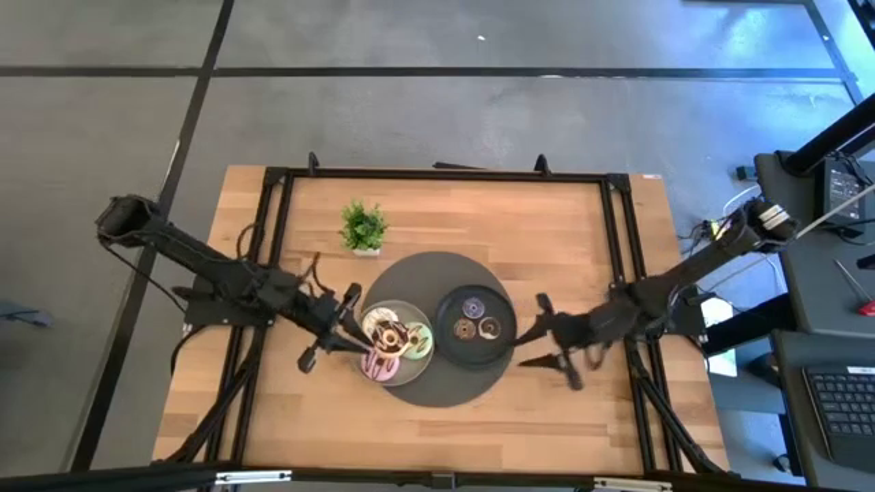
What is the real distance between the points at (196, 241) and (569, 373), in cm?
68.5
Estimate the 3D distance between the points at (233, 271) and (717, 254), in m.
0.83
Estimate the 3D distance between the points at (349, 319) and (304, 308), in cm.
8.3
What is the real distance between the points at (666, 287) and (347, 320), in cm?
55.8
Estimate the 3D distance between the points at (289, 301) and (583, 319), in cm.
51.5
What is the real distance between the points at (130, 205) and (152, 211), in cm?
4.4
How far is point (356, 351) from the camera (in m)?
0.80
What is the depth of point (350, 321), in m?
0.80
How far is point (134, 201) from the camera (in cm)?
75.9
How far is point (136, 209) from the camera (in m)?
0.76
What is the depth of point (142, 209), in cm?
77.0
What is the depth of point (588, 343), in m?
0.77
